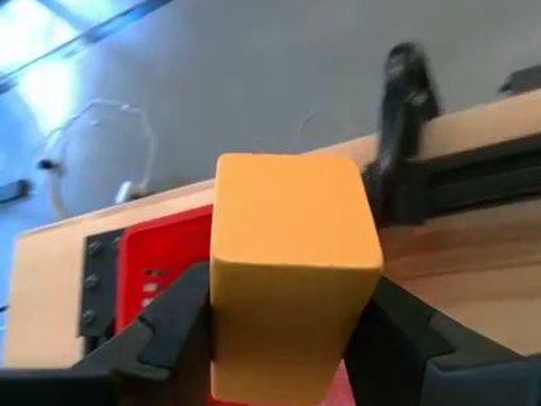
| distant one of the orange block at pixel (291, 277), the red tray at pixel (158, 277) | The red tray |
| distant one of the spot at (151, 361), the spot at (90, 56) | The spot at (90, 56) |
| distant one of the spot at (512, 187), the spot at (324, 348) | The spot at (512, 187) |
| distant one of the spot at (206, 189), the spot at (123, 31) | The spot at (123, 31) |
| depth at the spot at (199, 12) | 1597mm |
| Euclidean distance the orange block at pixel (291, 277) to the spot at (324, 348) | 24mm |
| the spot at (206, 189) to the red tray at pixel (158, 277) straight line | 70mm |
